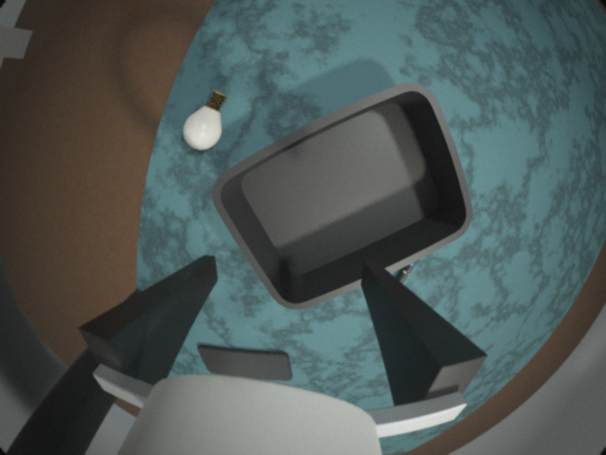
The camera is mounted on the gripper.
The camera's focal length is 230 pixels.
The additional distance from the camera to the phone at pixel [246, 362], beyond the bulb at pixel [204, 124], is 129 millimetres.
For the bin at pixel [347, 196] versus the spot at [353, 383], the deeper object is the spot at [353, 383].
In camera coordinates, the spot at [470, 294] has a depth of 256 millimetres.
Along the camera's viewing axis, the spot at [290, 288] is 222 millimetres out.
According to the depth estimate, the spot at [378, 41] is 170 millimetres from the camera.
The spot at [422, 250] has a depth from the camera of 178 millimetres.
